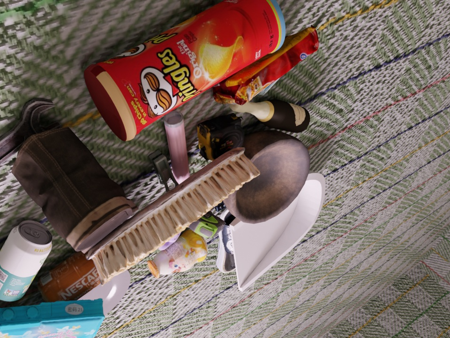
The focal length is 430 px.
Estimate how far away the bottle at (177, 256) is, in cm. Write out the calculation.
Edge pixels: (155, 277), (203, 237)
Real size across the view ≈ 11.2 cm
Size in pixels = sqrt((203 - 155)^2 + (277 - 237)^2) = 62 px
Depth = focal length * real size / size in pixels = 430 * 11.2 / 62 = 77.7 cm
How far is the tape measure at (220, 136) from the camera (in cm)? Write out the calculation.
Edge pixels: (197, 136), (244, 136)
Real size across the view ≈ 6.9 cm
Size in pixels = 244 - 197 = 47 px
Depth = focal length * real size / size in pixels = 430 * 6.9 / 47 = 63.1 cm
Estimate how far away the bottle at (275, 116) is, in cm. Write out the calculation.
Edge pixels: (229, 104), (308, 124)
Real size across the view ≈ 12.6 cm
Size in pixels = sqrt((308 - 229)^2 + (124 - 104)^2) = 81 px
Depth = focal length * real size / size in pixels = 430 * 12.6 / 81 = 66.9 cm
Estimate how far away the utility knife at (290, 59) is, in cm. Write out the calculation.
Edge pixels: (254, 89), (317, 36)
Real size across the view ≈ 12.1 cm
Size in pixels = sqrt((317 - 254)^2 + (89 - 36)^2) = 82 px
Depth = focal length * real size / size in pixels = 430 * 12.1 / 82 = 63.5 cm
